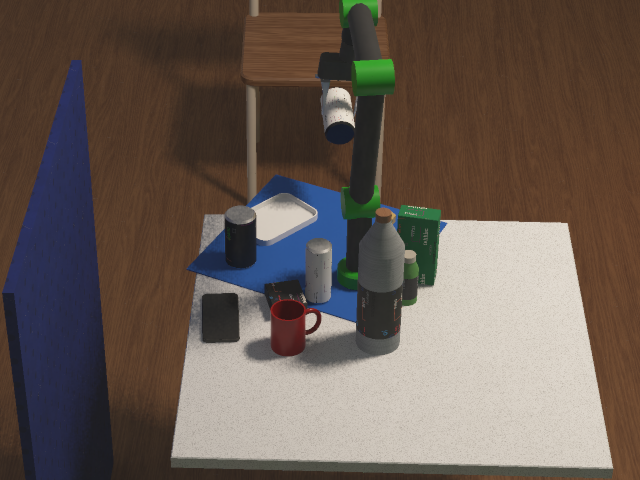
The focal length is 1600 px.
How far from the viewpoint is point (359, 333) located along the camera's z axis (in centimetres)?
314.9

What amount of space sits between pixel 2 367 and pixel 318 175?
4.190 feet

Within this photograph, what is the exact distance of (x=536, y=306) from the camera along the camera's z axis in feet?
10.793

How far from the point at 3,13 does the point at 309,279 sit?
306.5cm

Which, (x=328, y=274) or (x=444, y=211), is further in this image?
(x=444, y=211)

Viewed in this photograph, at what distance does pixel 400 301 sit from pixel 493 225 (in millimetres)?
498

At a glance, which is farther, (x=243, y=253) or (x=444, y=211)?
(x=444, y=211)

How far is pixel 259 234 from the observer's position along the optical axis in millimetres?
3473

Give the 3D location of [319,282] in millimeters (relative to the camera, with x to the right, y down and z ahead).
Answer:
(-1, 86, 3244)

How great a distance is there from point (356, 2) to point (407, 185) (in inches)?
71.51

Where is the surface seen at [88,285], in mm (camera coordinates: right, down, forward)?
(-507, 100, 3510)

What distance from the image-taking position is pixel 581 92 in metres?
5.527

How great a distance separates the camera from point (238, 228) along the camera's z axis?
10.857ft

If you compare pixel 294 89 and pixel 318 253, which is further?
pixel 294 89

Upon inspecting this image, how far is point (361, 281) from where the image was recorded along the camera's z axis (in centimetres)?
307.5

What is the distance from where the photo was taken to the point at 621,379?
4.285 m

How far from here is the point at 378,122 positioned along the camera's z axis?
9.975 feet
